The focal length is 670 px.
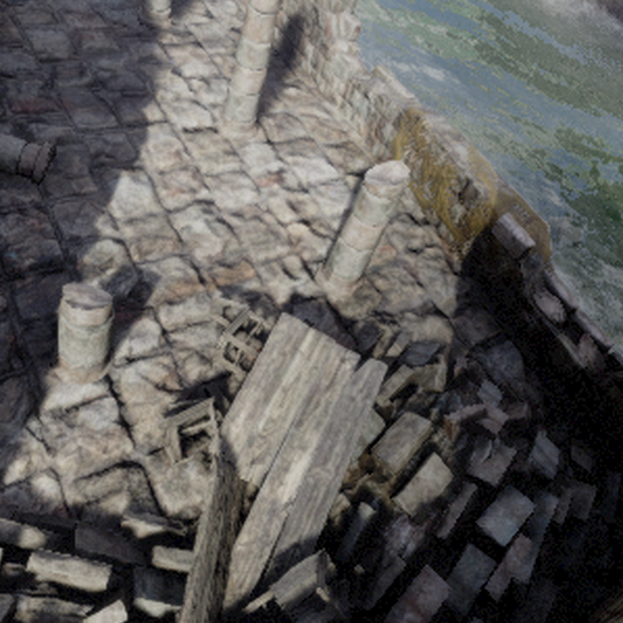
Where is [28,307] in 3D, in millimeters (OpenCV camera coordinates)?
(-3455, -108, 8267)

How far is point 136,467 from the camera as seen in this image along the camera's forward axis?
751 cm

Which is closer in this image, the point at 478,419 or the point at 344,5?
the point at 478,419

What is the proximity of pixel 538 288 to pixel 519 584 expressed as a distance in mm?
4662

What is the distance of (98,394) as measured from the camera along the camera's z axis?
7.87 metres

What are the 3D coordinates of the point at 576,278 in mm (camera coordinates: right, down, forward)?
(6699, -939, 16880)

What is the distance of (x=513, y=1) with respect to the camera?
29667mm

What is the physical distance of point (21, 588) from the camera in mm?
6132

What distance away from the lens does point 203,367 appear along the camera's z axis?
8543 mm

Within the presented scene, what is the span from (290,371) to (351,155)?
5.66 m

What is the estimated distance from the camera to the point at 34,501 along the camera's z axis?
275 inches

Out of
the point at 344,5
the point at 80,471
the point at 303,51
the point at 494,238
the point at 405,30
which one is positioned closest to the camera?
the point at 80,471

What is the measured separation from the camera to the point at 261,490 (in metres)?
7.44

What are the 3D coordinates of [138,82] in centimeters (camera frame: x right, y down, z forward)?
(-318, -424, 1175)

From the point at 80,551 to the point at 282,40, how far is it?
11.1 meters

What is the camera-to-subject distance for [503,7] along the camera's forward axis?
2873 centimetres

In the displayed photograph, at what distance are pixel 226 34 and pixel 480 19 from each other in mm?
17846

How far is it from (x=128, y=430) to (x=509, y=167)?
15.7 m

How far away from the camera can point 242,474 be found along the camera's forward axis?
7.56 m

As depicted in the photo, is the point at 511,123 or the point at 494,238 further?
the point at 511,123

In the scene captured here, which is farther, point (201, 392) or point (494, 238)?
point (494, 238)

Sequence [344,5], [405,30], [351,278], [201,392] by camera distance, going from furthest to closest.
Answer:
[405,30], [344,5], [351,278], [201,392]

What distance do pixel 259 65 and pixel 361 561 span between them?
24.1 feet
